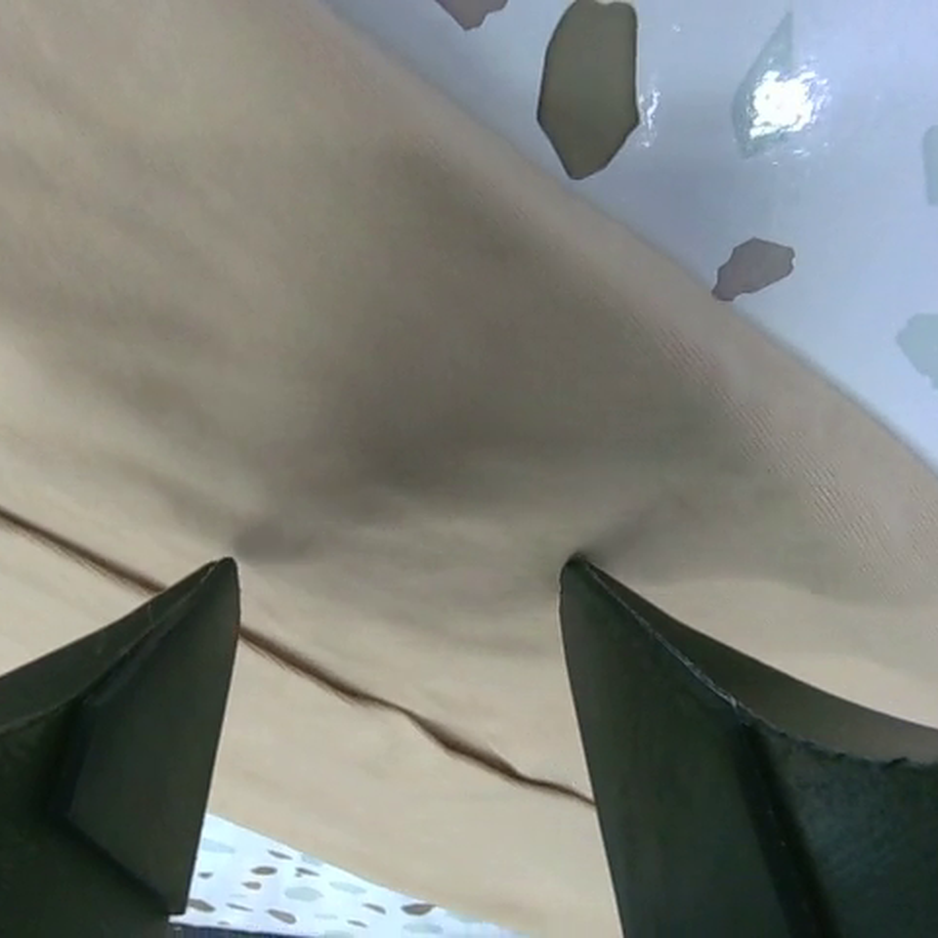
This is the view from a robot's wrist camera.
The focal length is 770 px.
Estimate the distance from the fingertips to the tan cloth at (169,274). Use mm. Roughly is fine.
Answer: 68mm
